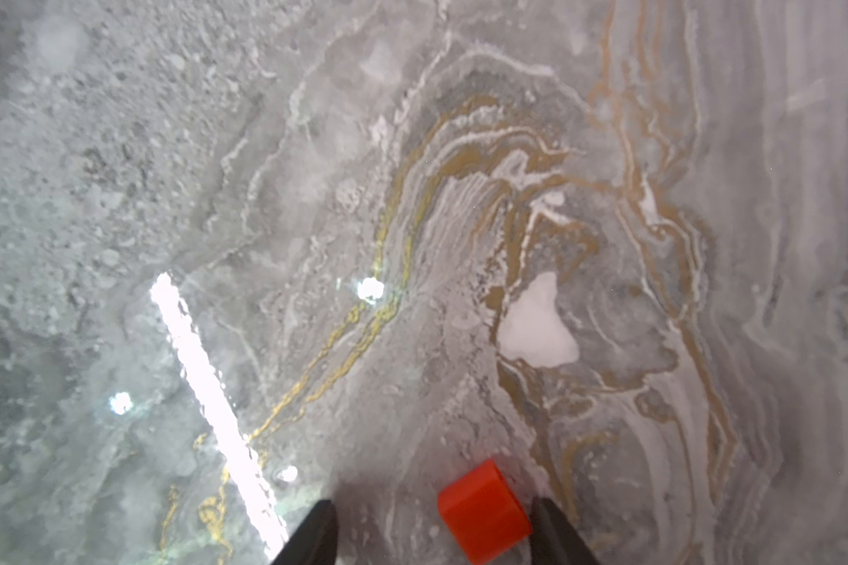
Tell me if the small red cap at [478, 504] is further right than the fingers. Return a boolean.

True

